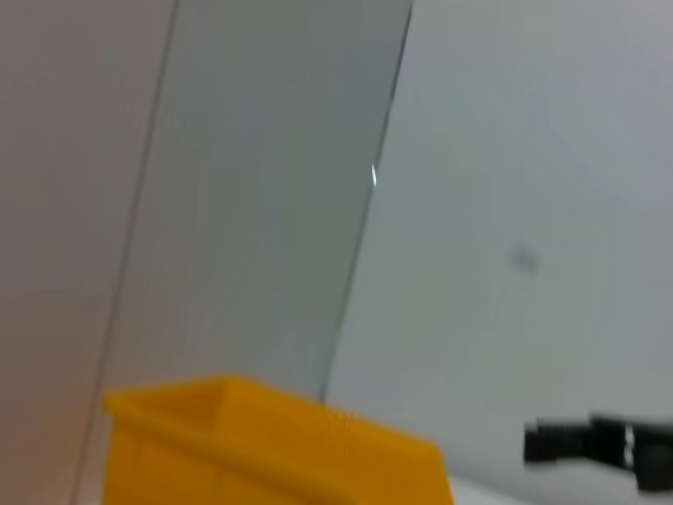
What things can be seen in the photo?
A yellow-orange plastic bin, a black object at the right edge, and pale panels with seams behind them.

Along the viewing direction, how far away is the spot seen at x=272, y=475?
43.8 centimetres.

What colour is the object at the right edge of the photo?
Black

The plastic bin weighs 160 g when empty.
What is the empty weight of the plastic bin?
160 g

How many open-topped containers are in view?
One

